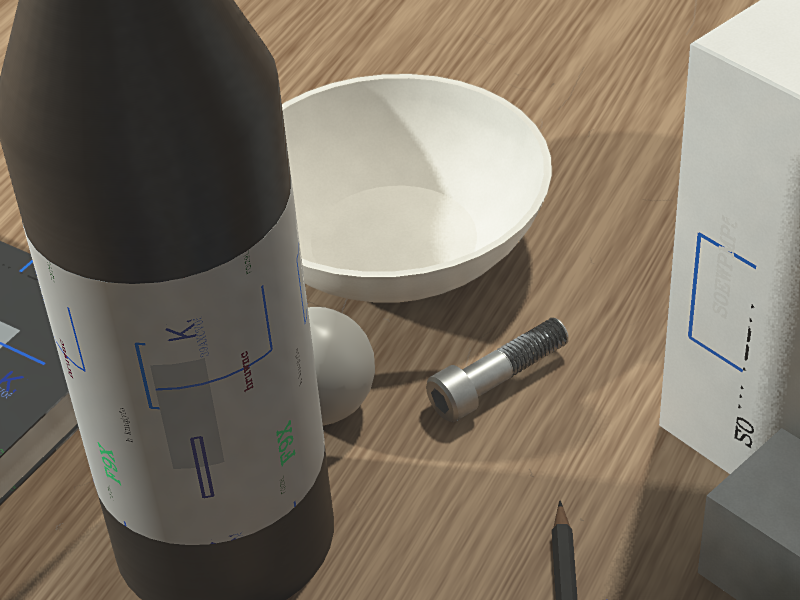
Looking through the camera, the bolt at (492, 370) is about 59.1 centimeters away.
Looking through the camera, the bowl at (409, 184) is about 68.6 centimeters away.
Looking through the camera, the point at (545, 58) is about 75.7 centimeters away.
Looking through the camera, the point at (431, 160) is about 68.6 centimeters away.
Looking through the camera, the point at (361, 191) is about 68.5 centimeters away.
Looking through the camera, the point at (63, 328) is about 45.9 centimeters away.
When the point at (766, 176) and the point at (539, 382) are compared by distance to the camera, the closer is the point at (766, 176).
